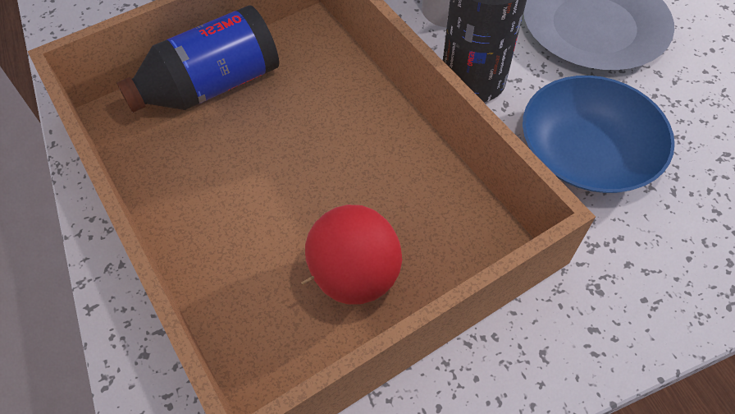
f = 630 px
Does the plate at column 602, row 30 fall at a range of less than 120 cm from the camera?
Yes.
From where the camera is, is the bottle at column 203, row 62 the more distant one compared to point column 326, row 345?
Yes.
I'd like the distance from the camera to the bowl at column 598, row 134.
About 59.0 cm.
